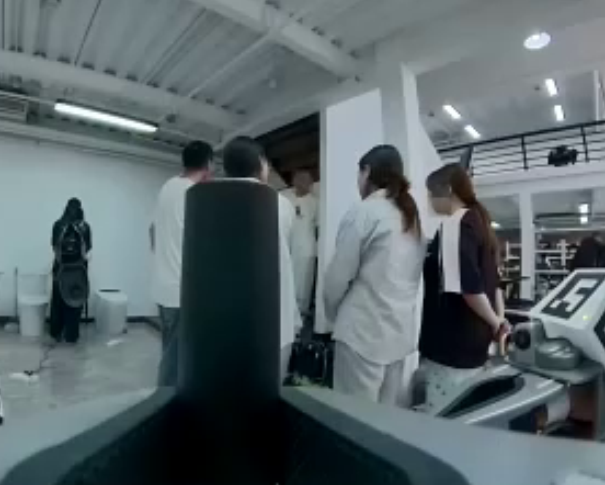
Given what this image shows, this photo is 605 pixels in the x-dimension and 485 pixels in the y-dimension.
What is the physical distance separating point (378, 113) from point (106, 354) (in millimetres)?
3529

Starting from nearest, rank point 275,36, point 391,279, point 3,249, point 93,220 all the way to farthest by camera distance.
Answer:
point 391,279
point 275,36
point 3,249
point 93,220

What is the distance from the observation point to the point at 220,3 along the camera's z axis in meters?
1.755

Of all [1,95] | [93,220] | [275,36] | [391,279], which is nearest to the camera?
[391,279]

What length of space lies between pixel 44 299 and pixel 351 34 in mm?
4066

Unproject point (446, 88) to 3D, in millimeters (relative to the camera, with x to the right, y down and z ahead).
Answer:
(1479, -1489, 3122)

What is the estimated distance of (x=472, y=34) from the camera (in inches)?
80.58

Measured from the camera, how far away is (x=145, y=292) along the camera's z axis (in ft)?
14.323

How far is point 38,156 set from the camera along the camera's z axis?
324.9cm

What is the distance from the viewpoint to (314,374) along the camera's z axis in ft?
8.826

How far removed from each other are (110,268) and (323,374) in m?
3.174

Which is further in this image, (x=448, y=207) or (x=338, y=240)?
(x=448, y=207)

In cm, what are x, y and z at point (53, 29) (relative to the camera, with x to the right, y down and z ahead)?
(-195.5, -180.2, 190.3)

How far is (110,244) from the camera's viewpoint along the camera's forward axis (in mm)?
3992

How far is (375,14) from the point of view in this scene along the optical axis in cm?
218.2

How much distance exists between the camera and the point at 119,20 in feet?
6.525

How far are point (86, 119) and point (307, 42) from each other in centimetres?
321.8

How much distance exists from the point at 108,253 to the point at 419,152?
154.31 inches

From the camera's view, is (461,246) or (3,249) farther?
(3,249)

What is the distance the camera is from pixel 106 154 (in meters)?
3.945

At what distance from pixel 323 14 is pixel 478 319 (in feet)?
7.278

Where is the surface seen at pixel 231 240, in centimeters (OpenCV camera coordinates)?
(-1.6, 0.0, 7.2)

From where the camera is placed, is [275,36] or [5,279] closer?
[275,36]
